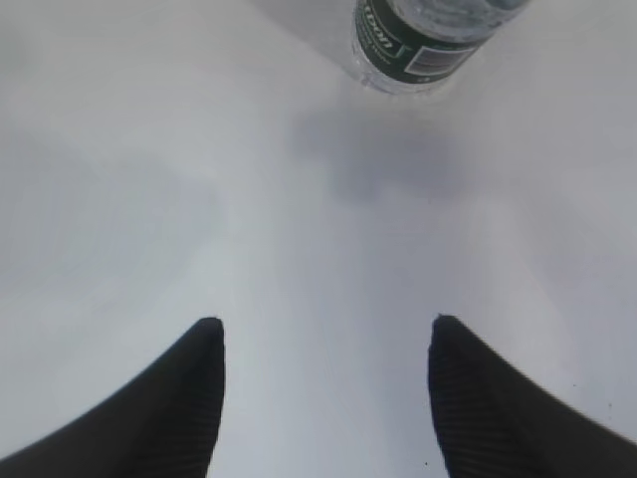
remaining end effector advance to the bottle: 3.8 in
the bottle sideways distance from gripper: right 1.2 in
the bottle height off gripper centerline, wrist view: up 2.8 in
